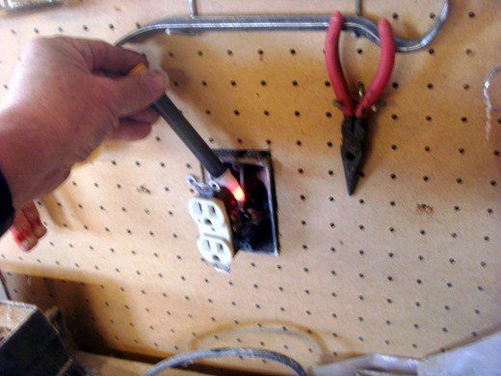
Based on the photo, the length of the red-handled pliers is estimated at 13 cm.
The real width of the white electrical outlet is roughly 3 cm.
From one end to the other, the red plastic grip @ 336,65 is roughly 7 cm.
